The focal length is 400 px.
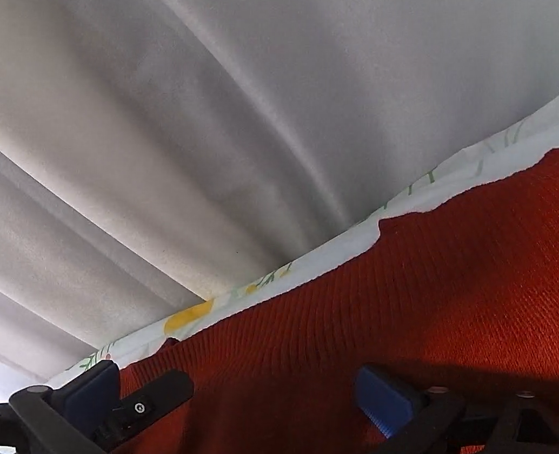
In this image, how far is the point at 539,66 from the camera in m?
0.214

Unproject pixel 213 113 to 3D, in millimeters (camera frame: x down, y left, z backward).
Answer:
(-69, 38, -234)

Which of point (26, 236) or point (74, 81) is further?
point (26, 236)

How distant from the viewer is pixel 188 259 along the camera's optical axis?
28.3 centimetres

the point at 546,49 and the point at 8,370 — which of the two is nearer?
the point at 546,49

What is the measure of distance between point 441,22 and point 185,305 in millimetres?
289

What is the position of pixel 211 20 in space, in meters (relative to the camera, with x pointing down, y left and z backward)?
(-0.117, 0.035, -0.203)

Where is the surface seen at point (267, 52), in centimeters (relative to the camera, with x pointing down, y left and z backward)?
(-10.0, 0.5, -21.7)

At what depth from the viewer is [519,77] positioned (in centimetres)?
22.0

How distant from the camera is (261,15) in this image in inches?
8.02

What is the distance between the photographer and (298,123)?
0.796 feet

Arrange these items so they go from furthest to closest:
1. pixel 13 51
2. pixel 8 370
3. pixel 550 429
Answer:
pixel 8 370, pixel 13 51, pixel 550 429

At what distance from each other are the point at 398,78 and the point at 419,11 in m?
0.046

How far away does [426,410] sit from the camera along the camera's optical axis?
81 mm

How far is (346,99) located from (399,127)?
4.0 cm

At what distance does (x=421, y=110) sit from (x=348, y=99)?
0.159 feet

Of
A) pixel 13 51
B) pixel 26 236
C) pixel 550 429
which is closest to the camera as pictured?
pixel 550 429

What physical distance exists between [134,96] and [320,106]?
0.111 meters

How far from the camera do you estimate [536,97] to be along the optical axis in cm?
22.4

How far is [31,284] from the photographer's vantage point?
11.94 inches

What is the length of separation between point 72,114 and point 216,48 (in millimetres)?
95

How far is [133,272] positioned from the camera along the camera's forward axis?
312mm
